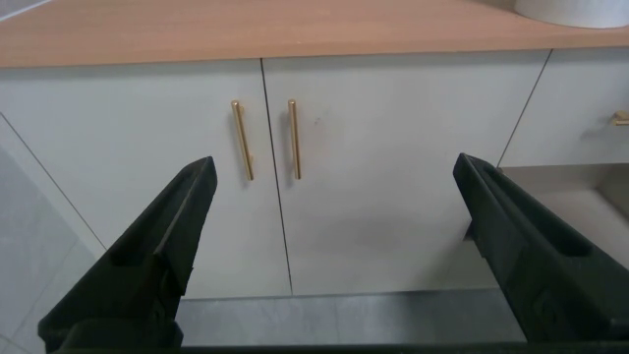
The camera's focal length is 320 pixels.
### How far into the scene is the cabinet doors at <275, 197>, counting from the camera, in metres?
The camera is 0.570 m from the cabinet doors at <275, 197>.

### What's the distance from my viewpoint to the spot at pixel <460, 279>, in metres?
Estimated at 0.805 m.

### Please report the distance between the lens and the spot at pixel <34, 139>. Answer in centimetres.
About 47.2 cm.

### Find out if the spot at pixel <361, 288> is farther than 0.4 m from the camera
yes

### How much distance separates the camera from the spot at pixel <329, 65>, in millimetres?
It's 404 mm away.

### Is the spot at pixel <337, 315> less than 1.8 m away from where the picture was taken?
yes

